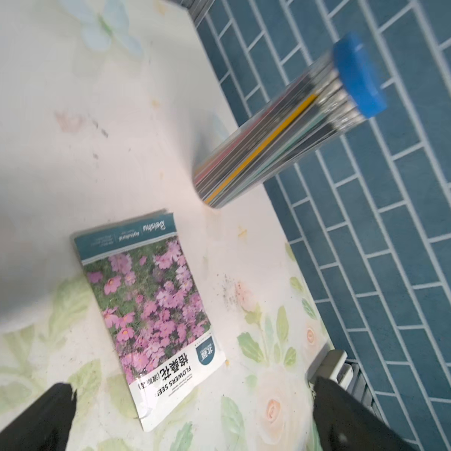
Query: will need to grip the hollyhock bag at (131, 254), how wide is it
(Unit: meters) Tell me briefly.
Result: The physical width of the hollyhock bag at (131, 254) comes out to 0.10 meters.
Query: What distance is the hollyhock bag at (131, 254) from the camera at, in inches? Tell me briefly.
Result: The hollyhock bag at (131, 254) appears at a camera distance of 10 inches.
